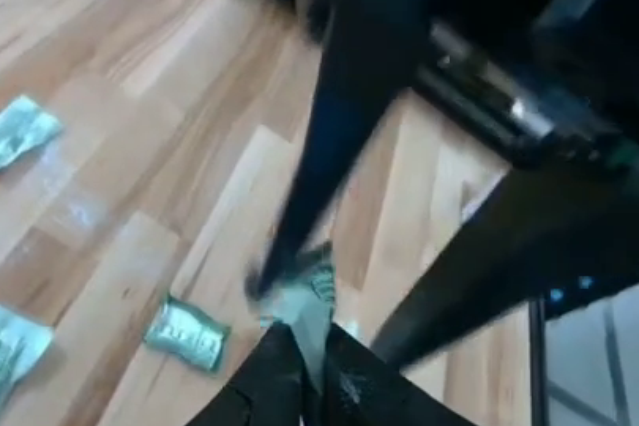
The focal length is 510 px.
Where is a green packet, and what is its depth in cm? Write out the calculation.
Position in the image: (185, 333)
Edges: (155, 319), (223, 349)
Size in the image = sqrt((223 - 155)**2 + (349 - 319)**2) = 74 px
Physical size ~ 4.4 cm
Distance from the camera = focal length * physical size / size in the image = 510 * 4.4 / 74 = 30.3 cm
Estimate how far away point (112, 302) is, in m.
0.298
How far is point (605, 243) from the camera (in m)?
0.108
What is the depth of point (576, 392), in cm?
183.8
